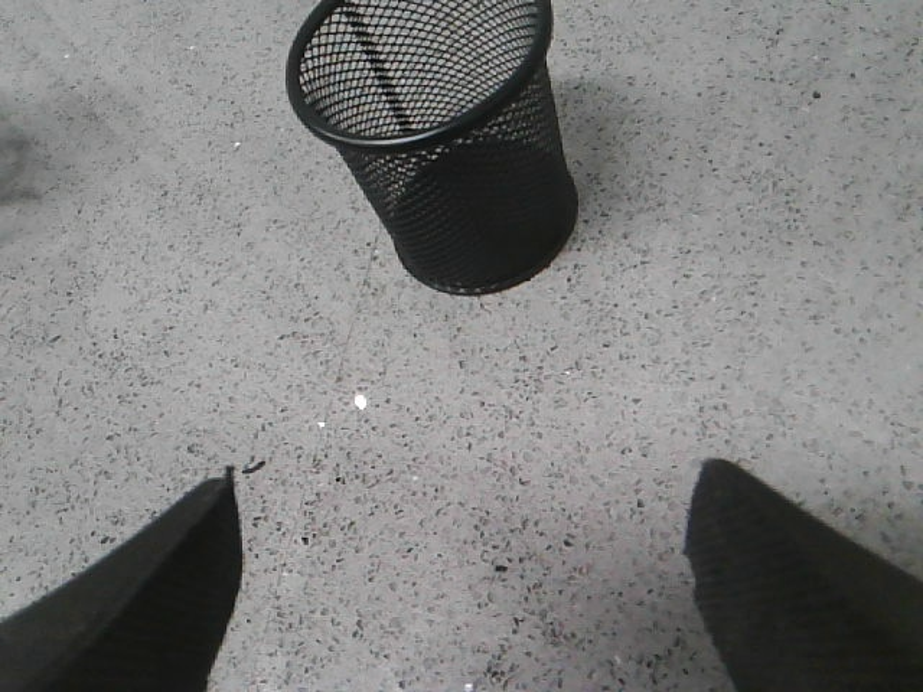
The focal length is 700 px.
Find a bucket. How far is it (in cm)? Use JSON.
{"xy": [433, 143], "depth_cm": 20.7}
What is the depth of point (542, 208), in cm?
26.6
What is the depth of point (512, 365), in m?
0.27
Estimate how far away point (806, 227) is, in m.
0.27
